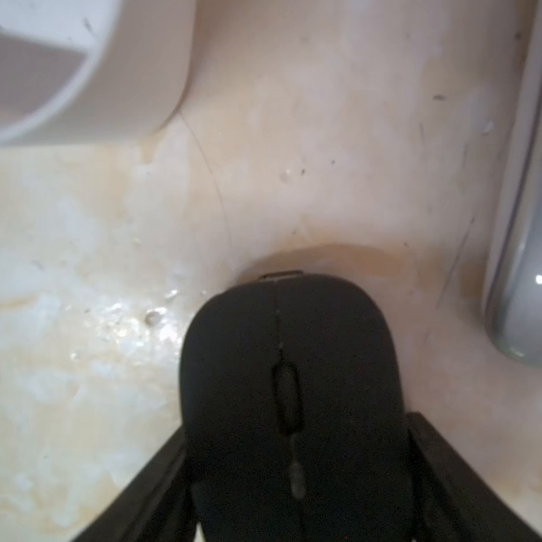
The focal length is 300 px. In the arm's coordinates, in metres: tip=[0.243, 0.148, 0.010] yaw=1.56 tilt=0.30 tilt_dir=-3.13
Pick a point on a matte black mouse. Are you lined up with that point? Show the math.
Matte black mouse: at (292, 390)
Spot straight below the gripper: (298, 441)
Gap right in the image ≈ -0.001 m
Gap up in the image ≈ 0.027 m
Image right, in the arm's axes = (cos(yaw), sin(yaw)) = (cos(1.56), sin(1.56)) = (0.011, 1.000)
Image up, in the arm's axes = (-sin(yaw), cos(yaw)) = (-1.000, 0.011)
Move = gap right · image right + gap up · image up = -0.001 · (0.011, 1.000) + 0.027 · (-1.000, 0.011) = (-0.027, -0.001) m
Target = tip + move = (0.243, 0.148) + (-0.027, -0.001) = (0.216, 0.147) m
Distance to move = √((-0.027)² + (-0.001)²) = 0.027 m
Lined up (within 0.02 m)? 0.027 ≥ 0.02, so no
